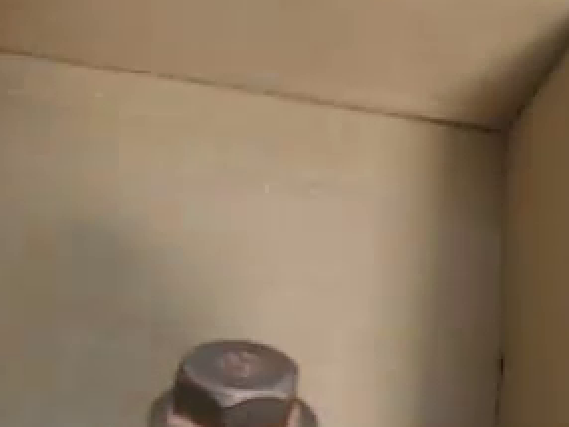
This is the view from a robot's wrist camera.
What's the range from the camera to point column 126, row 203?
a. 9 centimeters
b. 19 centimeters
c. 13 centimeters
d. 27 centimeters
b. 19 centimeters
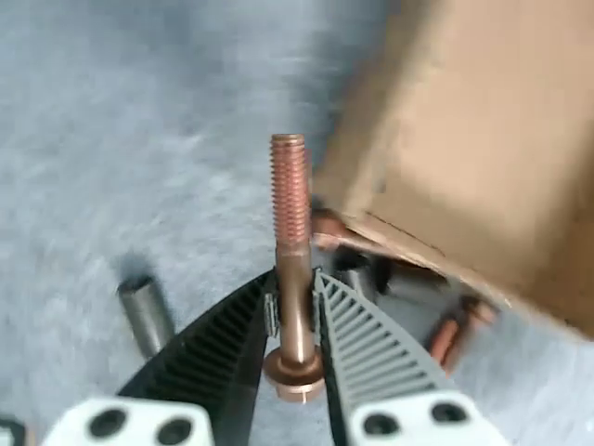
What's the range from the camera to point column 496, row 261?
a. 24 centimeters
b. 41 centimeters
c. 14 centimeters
a. 24 centimeters
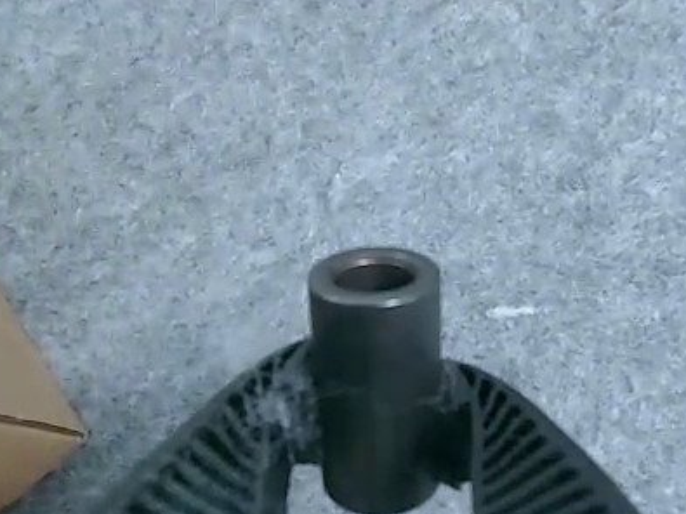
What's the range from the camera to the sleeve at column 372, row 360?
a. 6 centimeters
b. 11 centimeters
b. 11 centimeters
